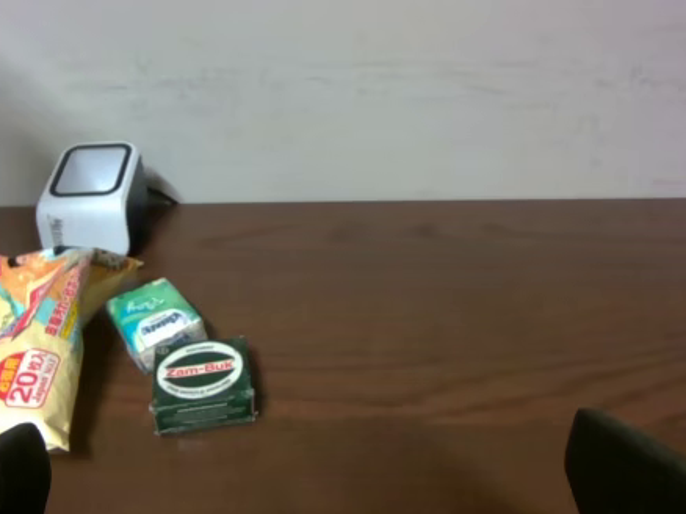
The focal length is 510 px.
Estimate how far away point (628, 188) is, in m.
0.58
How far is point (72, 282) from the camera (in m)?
0.35
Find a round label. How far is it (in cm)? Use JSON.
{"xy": [199, 370], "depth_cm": 32.6}
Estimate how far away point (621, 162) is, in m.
0.56
